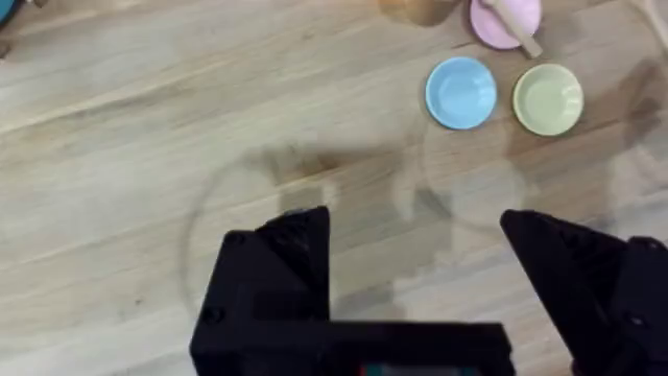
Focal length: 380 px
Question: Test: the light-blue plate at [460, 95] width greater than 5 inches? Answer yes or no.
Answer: No.

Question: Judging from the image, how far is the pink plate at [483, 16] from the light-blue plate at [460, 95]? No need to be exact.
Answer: 4 inches.

